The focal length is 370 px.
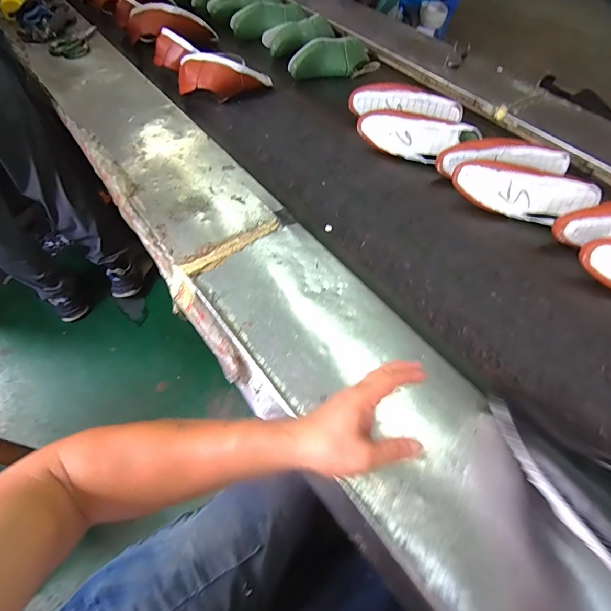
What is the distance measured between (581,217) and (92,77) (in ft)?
3.949

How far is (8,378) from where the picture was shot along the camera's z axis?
1210mm

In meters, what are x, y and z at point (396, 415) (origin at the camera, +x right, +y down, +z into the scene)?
(0.115, 0.139, 0.468)

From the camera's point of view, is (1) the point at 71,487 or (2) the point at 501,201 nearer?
(1) the point at 71,487

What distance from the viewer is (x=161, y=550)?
1.716ft

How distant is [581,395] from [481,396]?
18.1cm

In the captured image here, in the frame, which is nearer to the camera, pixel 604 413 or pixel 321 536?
pixel 604 413

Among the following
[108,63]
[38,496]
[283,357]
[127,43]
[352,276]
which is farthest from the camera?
[127,43]

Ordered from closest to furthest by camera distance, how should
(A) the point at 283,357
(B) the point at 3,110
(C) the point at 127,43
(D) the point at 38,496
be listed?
(D) the point at 38,496 < (A) the point at 283,357 < (B) the point at 3,110 < (C) the point at 127,43

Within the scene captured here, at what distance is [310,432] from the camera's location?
332 millimetres

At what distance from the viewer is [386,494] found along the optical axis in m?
0.426

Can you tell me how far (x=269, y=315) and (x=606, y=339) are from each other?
0.556 metres

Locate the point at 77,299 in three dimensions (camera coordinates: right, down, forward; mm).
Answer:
(-810, -21, 1312)

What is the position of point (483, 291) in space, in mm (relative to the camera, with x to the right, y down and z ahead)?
(315, -25, 652)

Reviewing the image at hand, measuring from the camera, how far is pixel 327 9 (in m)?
1.468

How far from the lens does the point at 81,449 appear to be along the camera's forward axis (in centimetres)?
32.3

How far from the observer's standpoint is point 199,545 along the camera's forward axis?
516mm

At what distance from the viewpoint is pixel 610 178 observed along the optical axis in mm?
843

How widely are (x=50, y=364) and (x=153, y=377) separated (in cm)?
36.3

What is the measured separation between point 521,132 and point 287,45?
72.2 centimetres

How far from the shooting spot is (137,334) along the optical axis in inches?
52.72

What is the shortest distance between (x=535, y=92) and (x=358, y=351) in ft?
3.315

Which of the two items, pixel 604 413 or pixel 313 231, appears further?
pixel 313 231
